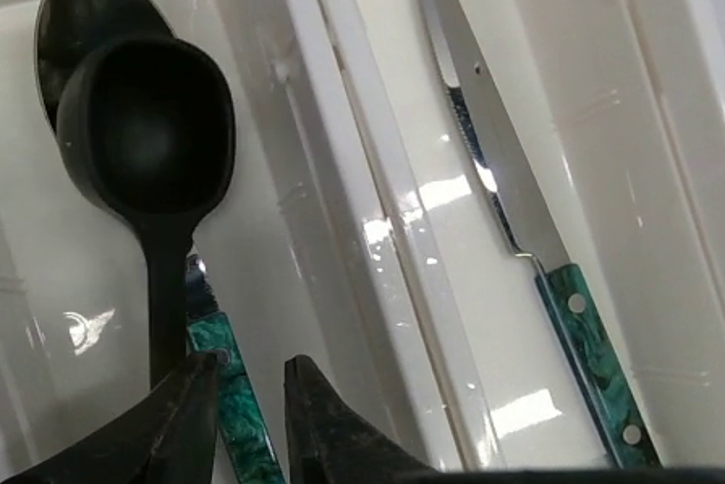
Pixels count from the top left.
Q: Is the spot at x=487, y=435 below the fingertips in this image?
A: Yes.
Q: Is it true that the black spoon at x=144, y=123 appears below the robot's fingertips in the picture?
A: No.
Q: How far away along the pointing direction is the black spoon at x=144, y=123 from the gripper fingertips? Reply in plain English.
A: The approach-axis offset between the TCP and the black spoon at x=144, y=123 is 45 millimeters.
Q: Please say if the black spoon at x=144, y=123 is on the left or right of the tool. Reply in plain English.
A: To grasp the black spoon at x=144, y=123, the jaws have to slide left.
